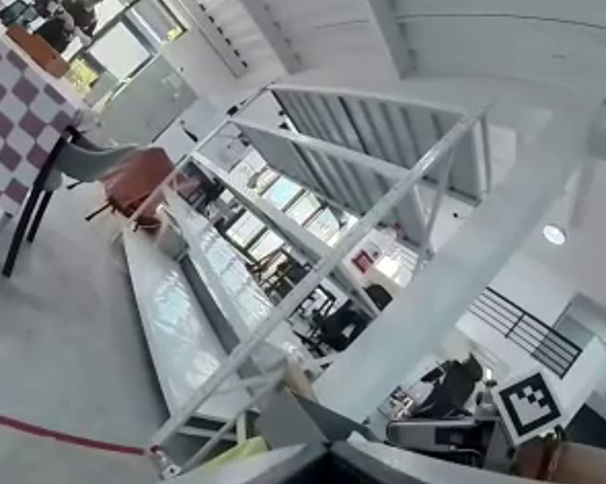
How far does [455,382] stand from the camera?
7.311ft

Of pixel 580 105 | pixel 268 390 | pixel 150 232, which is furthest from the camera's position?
pixel 150 232

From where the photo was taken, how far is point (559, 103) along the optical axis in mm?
1564

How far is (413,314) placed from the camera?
127.4 cm

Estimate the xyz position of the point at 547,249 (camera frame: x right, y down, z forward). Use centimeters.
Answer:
(599.3, -0.4, 642.3)

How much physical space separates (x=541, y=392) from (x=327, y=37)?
3829 millimetres

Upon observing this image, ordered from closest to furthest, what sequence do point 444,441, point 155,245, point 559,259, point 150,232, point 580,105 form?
point 444,441 < point 580,105 < point 155,245 < point 150,232 < point 559,259

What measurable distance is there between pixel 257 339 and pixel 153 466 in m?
0.637

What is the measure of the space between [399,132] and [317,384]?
4.810 ft

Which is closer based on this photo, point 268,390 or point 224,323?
point 268,390

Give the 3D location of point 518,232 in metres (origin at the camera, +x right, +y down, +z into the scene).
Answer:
(1.050, -0.074, 1.335)

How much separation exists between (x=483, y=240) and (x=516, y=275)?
720.1 cm

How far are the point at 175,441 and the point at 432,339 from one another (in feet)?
4.053

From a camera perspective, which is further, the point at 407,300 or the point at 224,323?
the point at 224,323

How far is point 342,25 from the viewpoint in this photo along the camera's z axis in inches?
113.42

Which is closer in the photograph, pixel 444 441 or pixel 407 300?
pixel 444 441

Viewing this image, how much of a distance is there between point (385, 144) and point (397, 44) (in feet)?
3.862

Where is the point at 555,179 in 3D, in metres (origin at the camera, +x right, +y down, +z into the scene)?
(1.321, -0.377, 1.366)

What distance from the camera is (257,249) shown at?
286.72 inches

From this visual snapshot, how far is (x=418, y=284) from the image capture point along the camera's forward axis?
135.2 centimetres

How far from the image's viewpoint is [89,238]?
2.169 m

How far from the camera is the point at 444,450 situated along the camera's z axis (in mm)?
279

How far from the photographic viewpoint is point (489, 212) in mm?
1381
